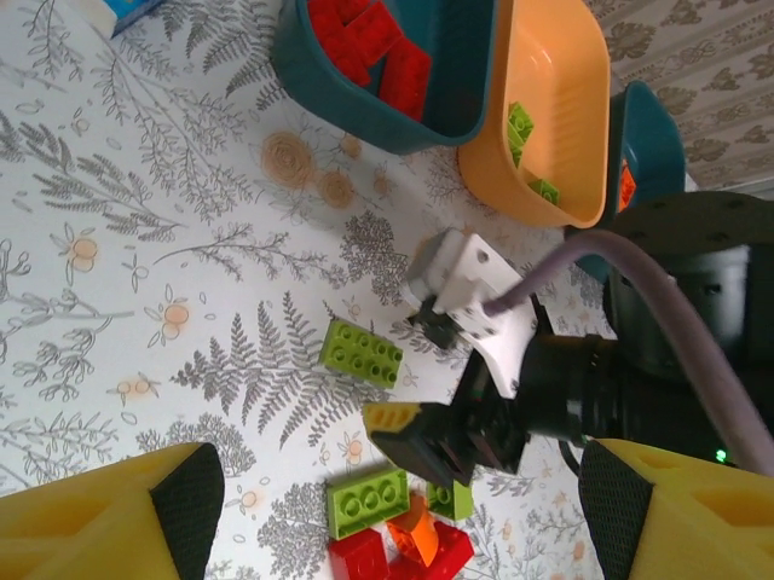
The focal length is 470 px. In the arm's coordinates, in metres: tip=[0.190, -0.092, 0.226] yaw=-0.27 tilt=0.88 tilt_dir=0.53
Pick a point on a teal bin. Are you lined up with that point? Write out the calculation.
Teal bin: at (293, 67)
Where the gripper would land if it went straight down: (148, 396)
Offset right in the image ~ 0.069 m
Offset up in the image ~ 0.208 m
Image right, in the arm's axes = (cos(yaw), sin(yaw)) = (cos(-0.27), sin(-0.27)) = (0.964, -0.267)
Image up, in the arm's axes = (-sin(yaw), cos(yaw)) = (0.267, 0.964)
Move = offset right * image right + offset up * image up = 0.069 * (0.964, -0.267) + 0.208 * (0.267, 0.964) = (0.122, 0.182) m
Target = tip + move = (0.190, -0.092) + (0.122, 0.182) = (0.312, 0.090) m
Distance to move = sqrt(0.122**2 + 0.182**2) = 0.219 m
Lined up (within 0.02 m)? 0.219 >= 0.02, so no
